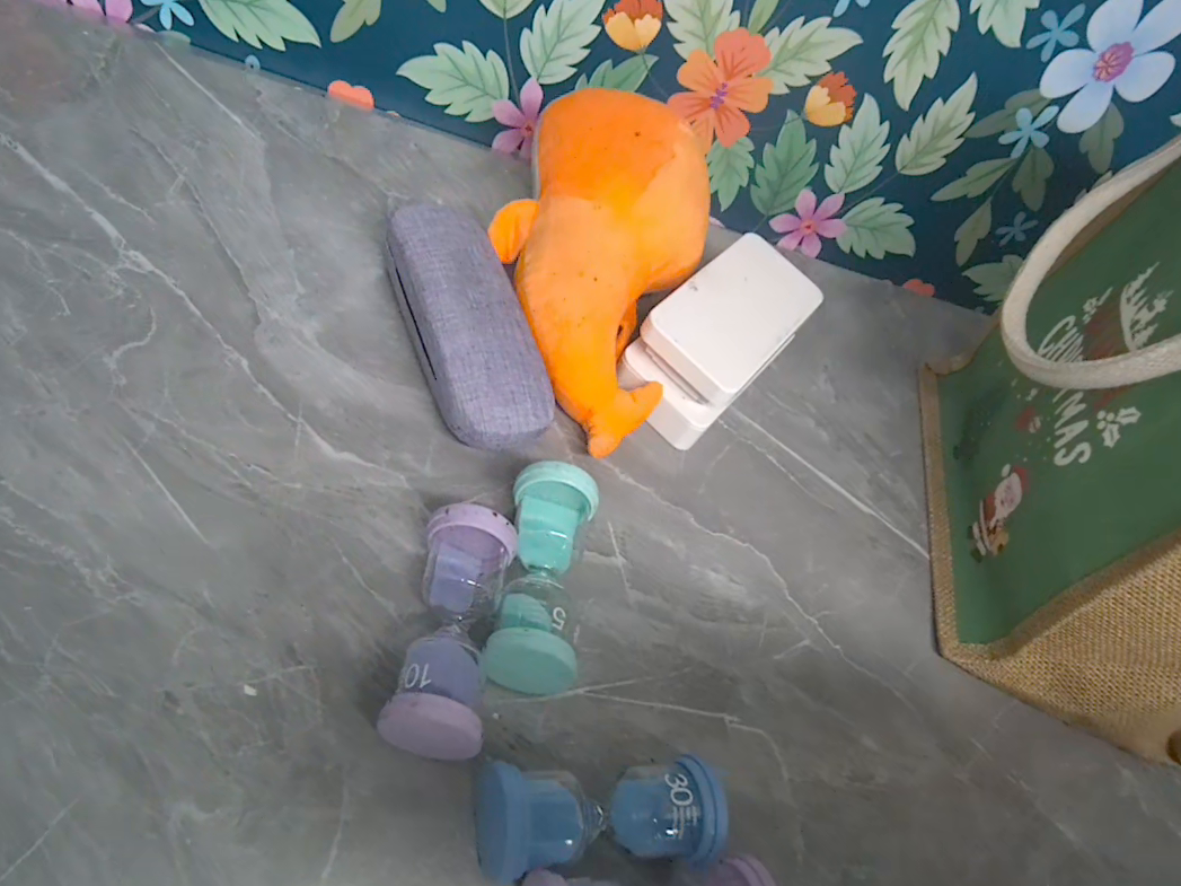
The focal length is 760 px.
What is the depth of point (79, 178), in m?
0.412
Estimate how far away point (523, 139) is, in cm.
56.2
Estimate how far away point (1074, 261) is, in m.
0.432
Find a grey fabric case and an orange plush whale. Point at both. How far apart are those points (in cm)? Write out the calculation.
Grey fabric case: at (456, 295), depth ≈ 40.8 cm
Orange plush whale: at (606, 243), depth ≈ 42.8 cm
Difference in the image plane ≈ 9.0 cm
Depth difference = 42.8 - 40.8 = 2.0 cm
Straight-line distance = √(difference in the image plane² + depth difference²) = √(9.0² + 2.0²) = 9.2 cm
